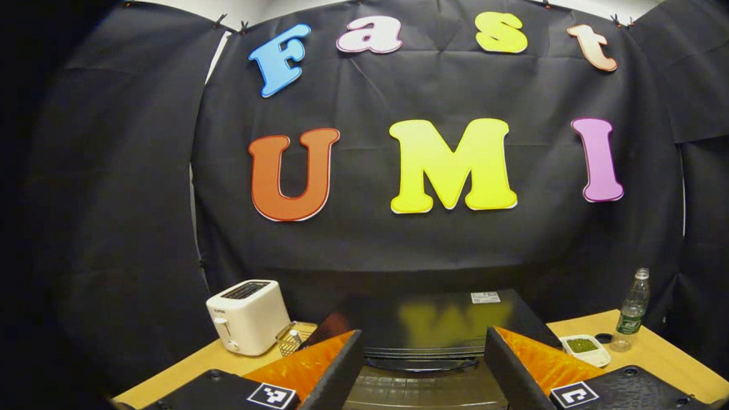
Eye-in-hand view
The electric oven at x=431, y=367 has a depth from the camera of 22.3 cm.
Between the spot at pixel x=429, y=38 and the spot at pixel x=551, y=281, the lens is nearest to the spot at pixel x=551, y=281.
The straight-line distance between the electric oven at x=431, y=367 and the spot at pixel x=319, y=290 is 52.5 cm.
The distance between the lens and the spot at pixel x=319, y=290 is 70.6 cm.
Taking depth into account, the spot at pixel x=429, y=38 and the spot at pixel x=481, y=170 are 54.8 cm apart.
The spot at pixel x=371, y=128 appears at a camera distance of 72.2 cm.
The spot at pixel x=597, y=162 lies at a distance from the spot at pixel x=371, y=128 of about 66.8 cm.
